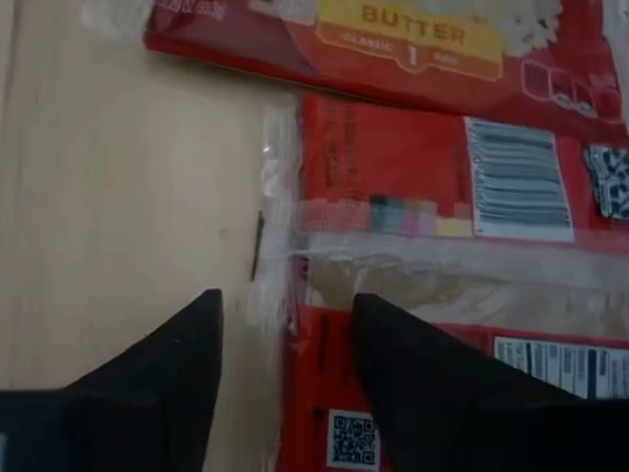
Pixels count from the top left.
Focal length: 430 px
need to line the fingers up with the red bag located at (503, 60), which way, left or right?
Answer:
For the red bag located at (503, 60), it's right.
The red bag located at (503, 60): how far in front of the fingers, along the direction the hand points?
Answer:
The red bag located at (503, 60): 5.5cm.
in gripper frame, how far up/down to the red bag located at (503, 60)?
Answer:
Shift 6.4cm up.
